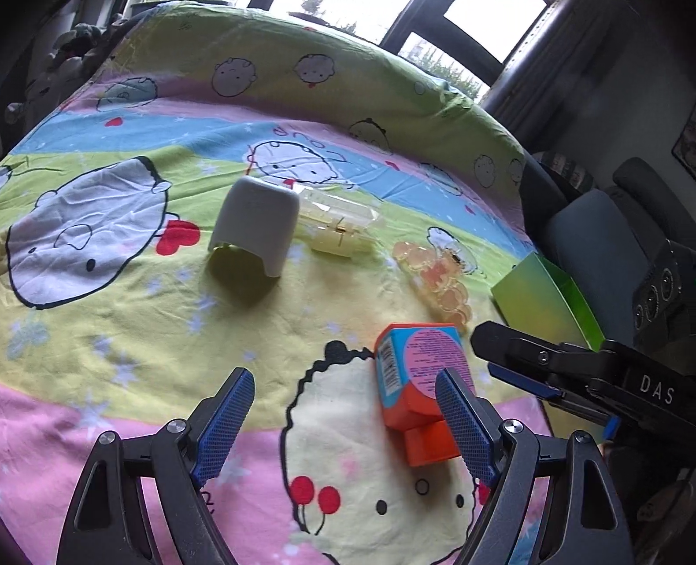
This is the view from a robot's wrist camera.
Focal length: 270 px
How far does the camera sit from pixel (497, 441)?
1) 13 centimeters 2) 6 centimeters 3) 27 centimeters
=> 2) 6 centimeters
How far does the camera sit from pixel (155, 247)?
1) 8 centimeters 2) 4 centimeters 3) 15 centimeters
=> 3) 15 centimeters
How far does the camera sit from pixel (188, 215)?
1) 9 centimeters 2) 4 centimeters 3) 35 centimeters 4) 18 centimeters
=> 4) 18 centimeters
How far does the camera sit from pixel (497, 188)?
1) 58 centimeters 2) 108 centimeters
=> 1) 58 centimeters
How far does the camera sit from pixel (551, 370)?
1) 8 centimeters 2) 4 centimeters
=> 1) 8 centimeters
